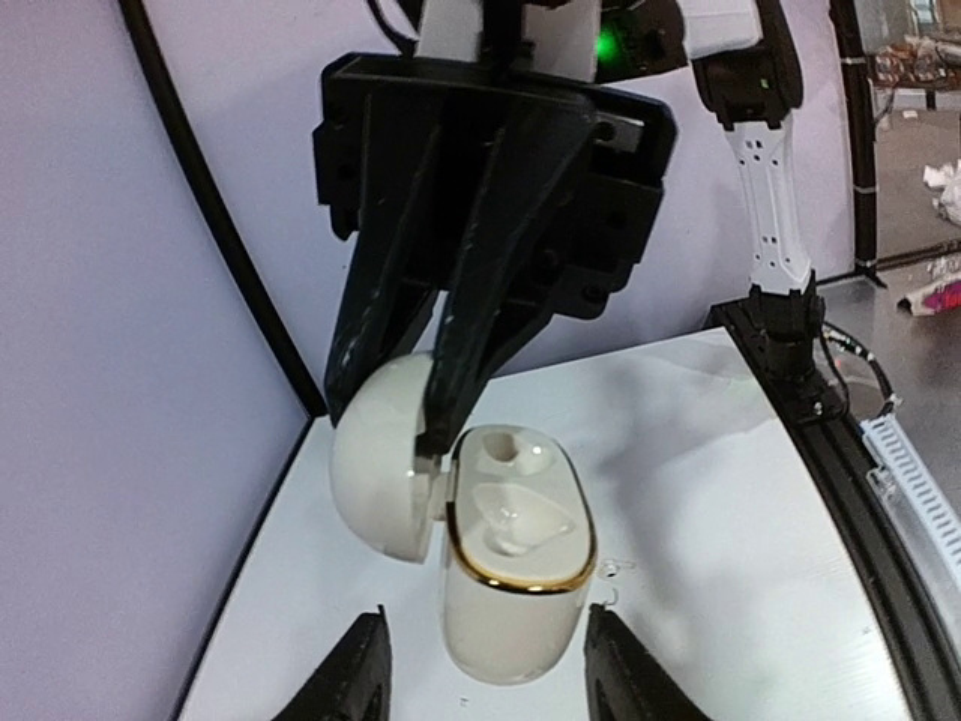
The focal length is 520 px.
Input: What is the separation between the fingertips and the white charging case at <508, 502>? Roughly is fine.
Output: 3 centimetres
Input: According to the camera on the gripper, do we move up or down to point at the lid at <382, 487>?
Output: up
Input: What depth would a depth sensor at the camera report for the lid at <382, 487>? Roughly is fine.
Output: 7 centimetres
Input: is the lid at <382, 487> left of the jaws
(yes/no)
Output: yes
